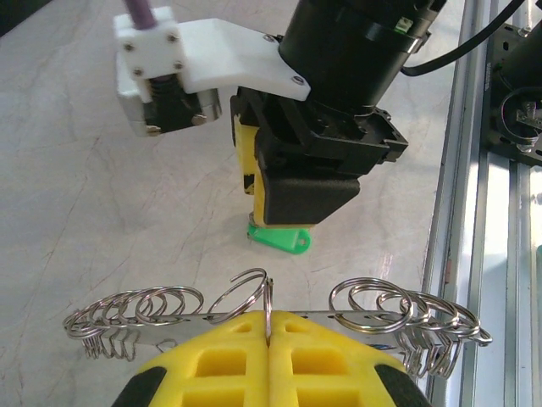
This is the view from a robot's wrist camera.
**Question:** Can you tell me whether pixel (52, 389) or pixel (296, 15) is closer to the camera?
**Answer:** pixel (296, 15)

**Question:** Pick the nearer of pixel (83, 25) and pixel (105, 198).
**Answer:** pixel (105, 198)

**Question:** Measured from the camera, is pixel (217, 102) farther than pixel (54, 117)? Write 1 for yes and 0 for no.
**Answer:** 0

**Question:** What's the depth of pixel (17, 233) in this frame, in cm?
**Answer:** 22.8 centimeters

